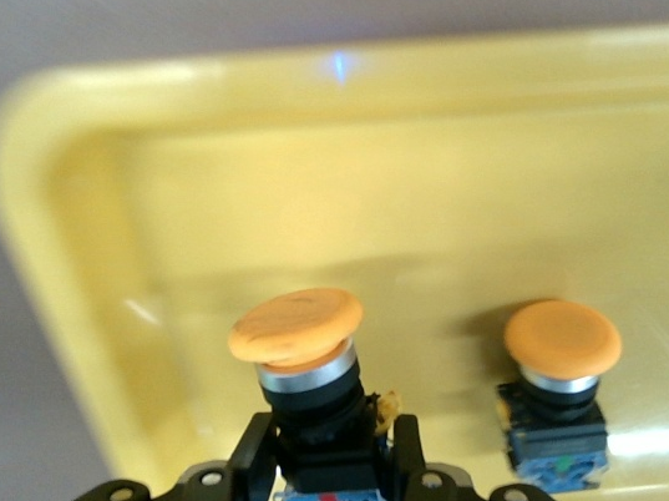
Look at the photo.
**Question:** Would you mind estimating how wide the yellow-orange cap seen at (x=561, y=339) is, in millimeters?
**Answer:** My estimate is 41 millimeters.

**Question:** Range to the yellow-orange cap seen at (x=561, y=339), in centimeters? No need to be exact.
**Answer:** Looks like 18 centimeters.

